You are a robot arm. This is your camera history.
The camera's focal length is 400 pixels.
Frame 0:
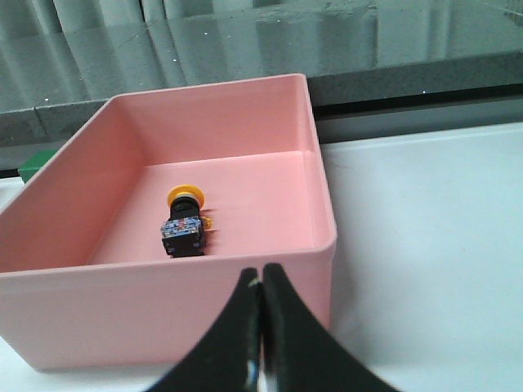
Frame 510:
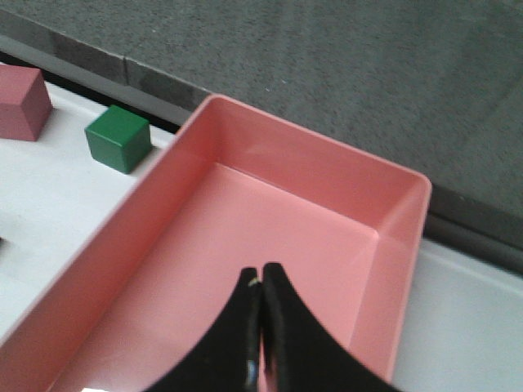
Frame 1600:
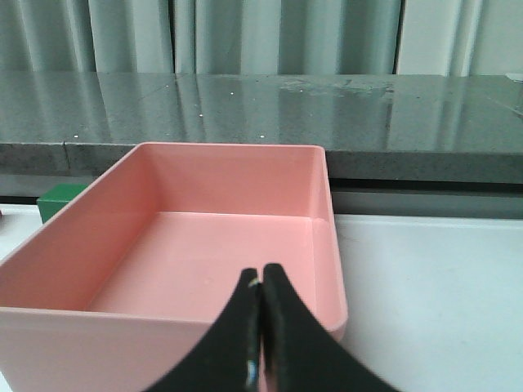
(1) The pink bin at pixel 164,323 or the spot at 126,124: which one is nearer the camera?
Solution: The pink bin at pixel 164,323
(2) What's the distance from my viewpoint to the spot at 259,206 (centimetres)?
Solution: ~52.7 centimetres
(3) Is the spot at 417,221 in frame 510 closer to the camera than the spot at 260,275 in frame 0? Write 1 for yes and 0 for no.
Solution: 0
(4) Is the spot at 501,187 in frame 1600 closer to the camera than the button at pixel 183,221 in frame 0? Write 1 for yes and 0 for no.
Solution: 0
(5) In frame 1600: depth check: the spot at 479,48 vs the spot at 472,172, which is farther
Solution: The spot at 479,48
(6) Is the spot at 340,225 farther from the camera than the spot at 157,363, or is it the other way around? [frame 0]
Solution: The spot at 340,225
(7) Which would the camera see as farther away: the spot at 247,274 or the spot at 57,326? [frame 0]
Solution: The spot at 57,326
